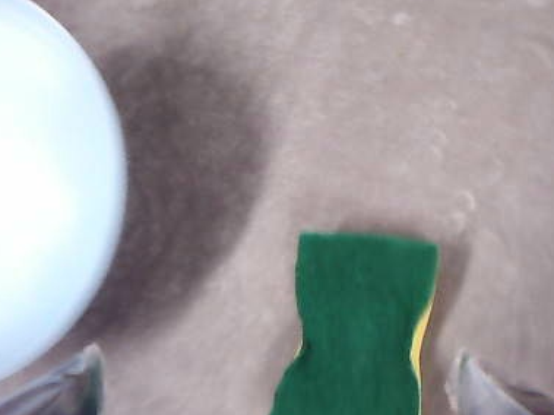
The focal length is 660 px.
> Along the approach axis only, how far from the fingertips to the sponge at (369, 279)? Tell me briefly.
About 161 mm, forward only.
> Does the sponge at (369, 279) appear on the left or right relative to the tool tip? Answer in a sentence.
Pretty sure it's right.
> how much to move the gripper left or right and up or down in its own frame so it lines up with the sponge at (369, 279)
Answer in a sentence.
It's 41 mm right and 53 mm down in the gripper's frame.
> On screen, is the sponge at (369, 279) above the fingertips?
Yes.
